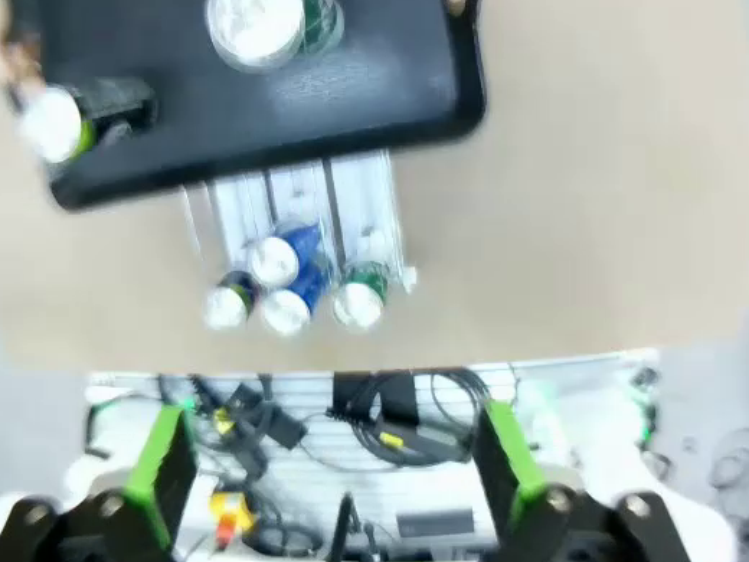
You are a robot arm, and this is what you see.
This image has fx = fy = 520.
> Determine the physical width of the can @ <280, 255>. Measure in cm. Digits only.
4.0
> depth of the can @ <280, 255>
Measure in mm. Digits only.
494
